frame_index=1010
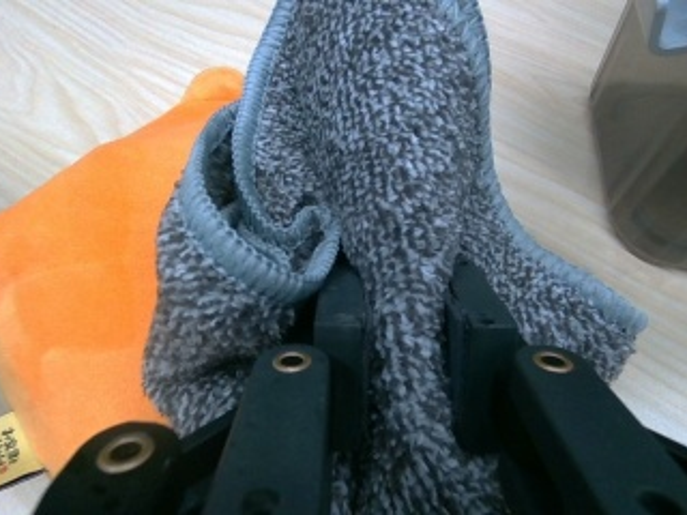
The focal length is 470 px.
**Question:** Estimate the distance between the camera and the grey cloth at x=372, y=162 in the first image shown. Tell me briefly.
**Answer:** Around 8.7 cm.

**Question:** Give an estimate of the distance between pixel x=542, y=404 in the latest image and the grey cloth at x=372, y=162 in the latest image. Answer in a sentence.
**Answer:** I get 5.0 cm.

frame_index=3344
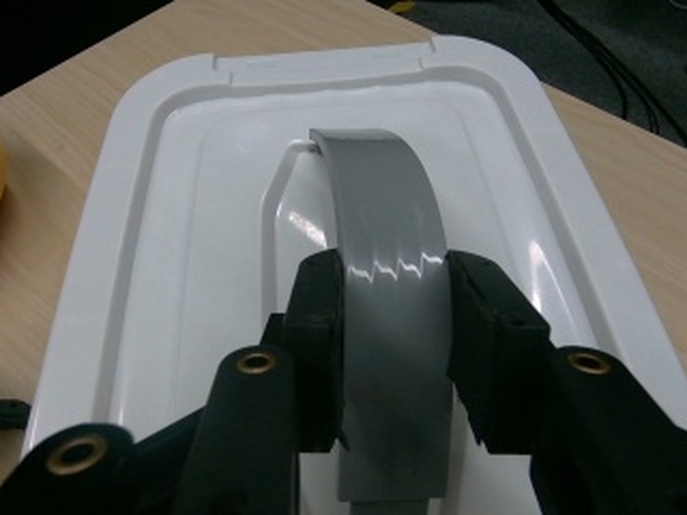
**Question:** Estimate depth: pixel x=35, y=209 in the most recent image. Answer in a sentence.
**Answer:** It's about 32.5 cm away.

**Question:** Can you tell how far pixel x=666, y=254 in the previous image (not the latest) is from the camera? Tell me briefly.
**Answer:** 19.9 cm, roughly.

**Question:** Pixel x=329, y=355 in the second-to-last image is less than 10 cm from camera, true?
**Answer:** yes

